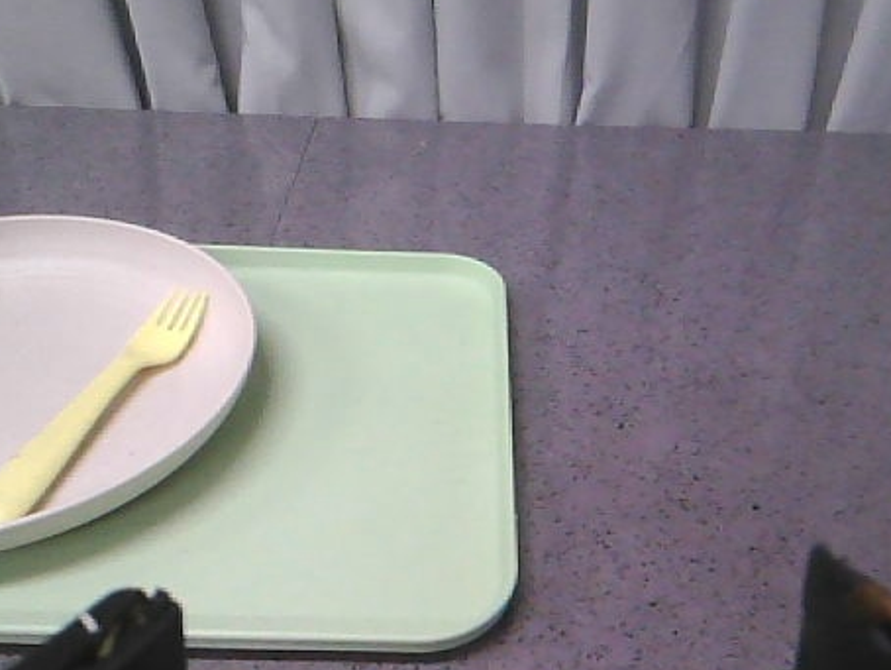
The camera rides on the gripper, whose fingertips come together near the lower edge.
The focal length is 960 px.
Which one is closer to the fingertips here, the tray at (342, 517) or the fork?
Options: the tray | the fork
Answer:
the tray
